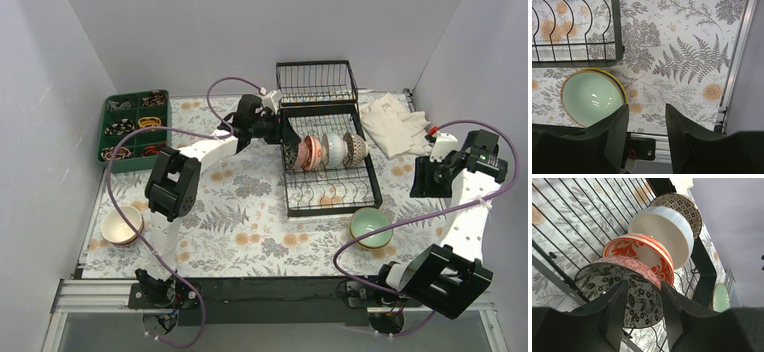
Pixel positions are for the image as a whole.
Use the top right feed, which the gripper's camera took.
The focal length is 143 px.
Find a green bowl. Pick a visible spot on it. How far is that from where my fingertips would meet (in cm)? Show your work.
Where the fingertips would meet: pixel (646, 106), depth ≈ 14.9 cm
Green bowl: pixel (592, 98), depth ≈ 29.2 cm
Forward = object depth − fingertip depth = 29.2 − 14.9 = 14.3 cm
Right of the fingertips ≈ -11.3 cm
Down from the fingertips ≈ 0.1 cm
Distance = √(forward² + right² + down²) = √(14.3² + (-11.3)² + 0.1²) = 18.2 cm
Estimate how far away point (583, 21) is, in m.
0.279
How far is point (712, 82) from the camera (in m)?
0.301
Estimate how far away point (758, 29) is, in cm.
26.5
